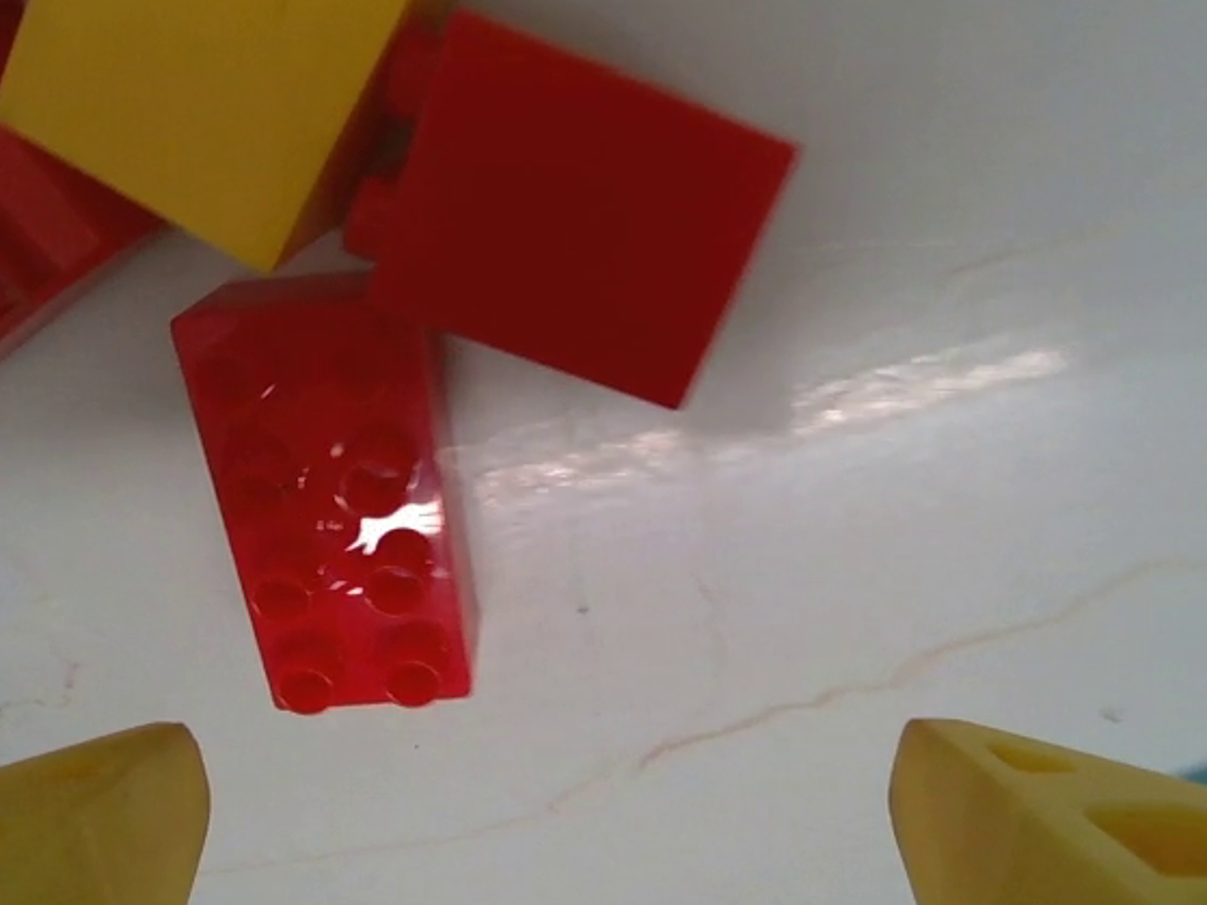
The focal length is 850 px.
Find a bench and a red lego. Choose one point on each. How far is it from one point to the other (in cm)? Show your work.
Bench: at (856, 538), depth ≈ 14.1 cm
Red lego: at (348, 504), depth ≈ 11.5 cm
Difference across the image ≈ 7.9 cm
Depth difference = 14.1 - 11.5 = 2.6 cm
Total distance = √(difference across the image² + depth difference²) = √(7.9² + 2.6²) = 8.3 cm
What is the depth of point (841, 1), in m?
0.109
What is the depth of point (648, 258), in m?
0.092
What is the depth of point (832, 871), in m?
0.174
